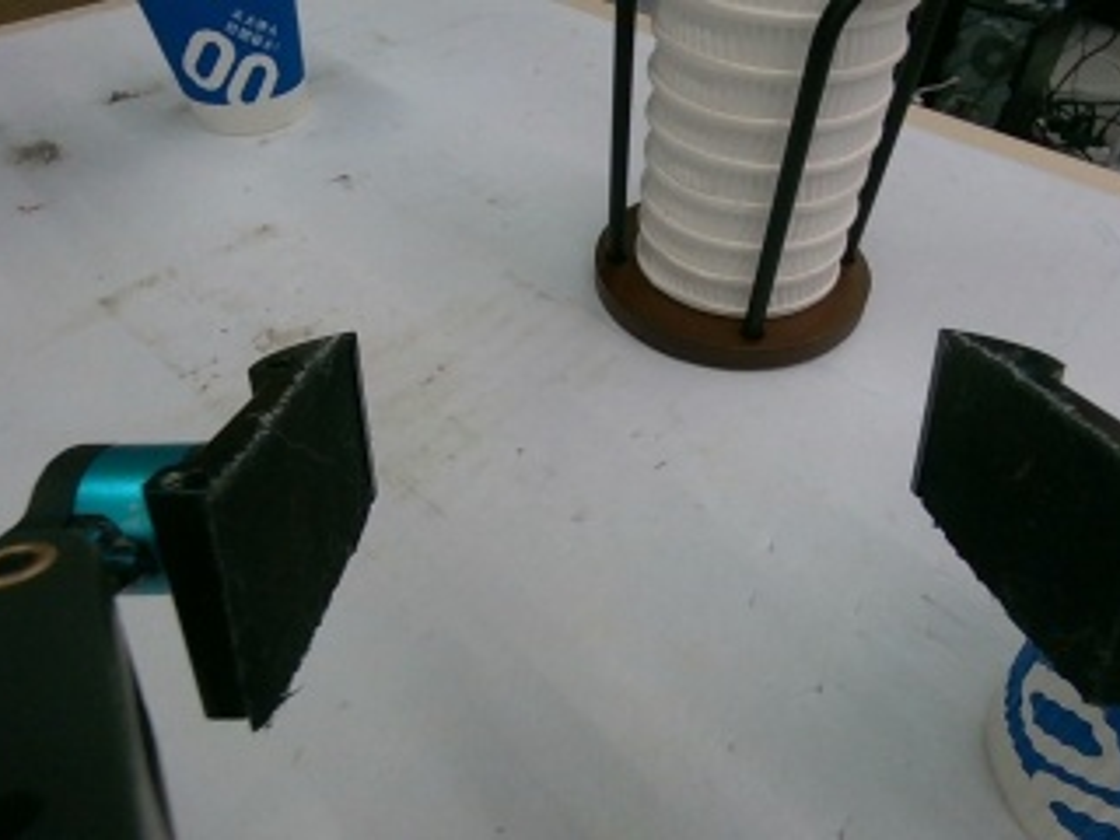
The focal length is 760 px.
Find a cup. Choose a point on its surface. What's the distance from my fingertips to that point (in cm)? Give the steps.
Where the fingertips would meet: at (644, 463), depth ≈ 11.2 cm
Cup: at (225, 40), depth ≈ 35.3 cm
Forward = object depth - fingertip depth = 35.3 - 11.2 = 24.1 cm
Right of the fingertips ≈ -17.6 cm
Down from the fingertips ≈ -18.3 cm
Total distance = √(forward² + right² + down²) = √(24.1² + (-17.6)² + (-18.3)²) = 35.0 cm
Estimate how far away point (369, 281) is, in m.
0.302
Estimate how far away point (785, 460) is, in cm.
24.0
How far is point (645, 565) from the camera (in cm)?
21.2
